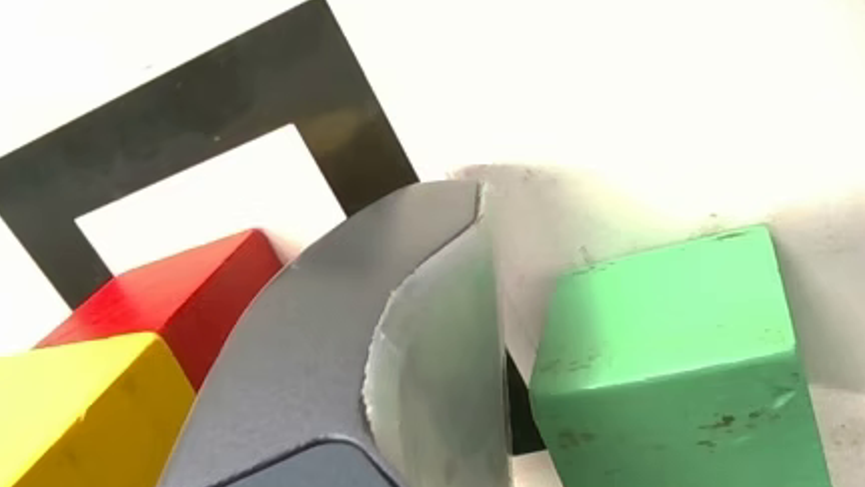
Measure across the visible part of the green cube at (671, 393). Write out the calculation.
True span: about 3.9 cm
Endpoints: (539, 425), (800, 362)
Apparent span = sqrt((800 - 539)^2 + (425 - 362)^2) = 268 px
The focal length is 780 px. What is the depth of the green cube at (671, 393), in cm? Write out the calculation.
Distance from the camera = focal length * true span / apparent span = 780 * 3.9 / 268 = 11.4 cm
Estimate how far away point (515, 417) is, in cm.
17.3
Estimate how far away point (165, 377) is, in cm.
12.4
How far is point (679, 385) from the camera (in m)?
0.113
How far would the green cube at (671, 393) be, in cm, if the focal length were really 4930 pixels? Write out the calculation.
Distance from the camera = focal length * true span / apparent span = 4930 * 3.9 / 268 = 71.7 cm
